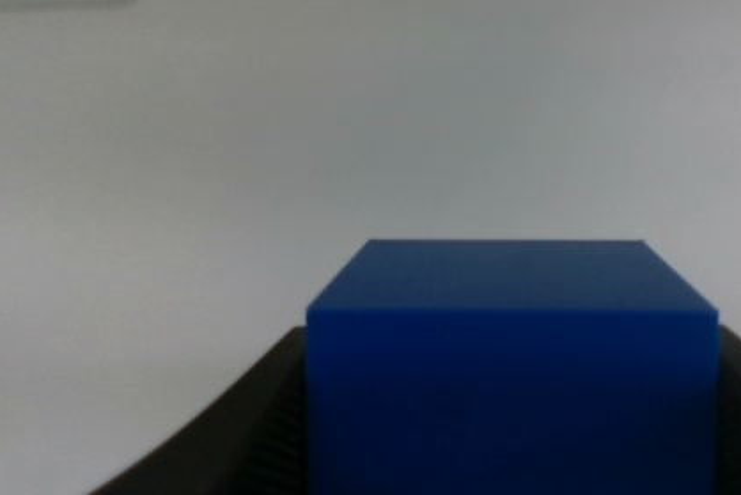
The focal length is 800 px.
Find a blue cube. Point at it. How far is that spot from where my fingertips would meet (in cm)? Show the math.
Where the fingertips would meet: pixel (522, 388), depth ≈ 11.9 cm
Blue cube: pixel (511, 355), depth ≈ 10.7 cm
Ahead = object depth − fingertip depth = 10.7 − 11.9 = -1.2 cm
Right of the fingertips ≈ -0.2 cm
Down from the fingertips ≈ -0.7 cm
Straight-line distance = √(ahead² + right² + down²) = √((-1.2)² + (-0.2)² + (-0.7)²) = 1.4 cm
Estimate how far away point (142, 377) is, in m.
0.342
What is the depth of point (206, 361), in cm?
34.2
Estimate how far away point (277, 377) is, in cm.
9.9
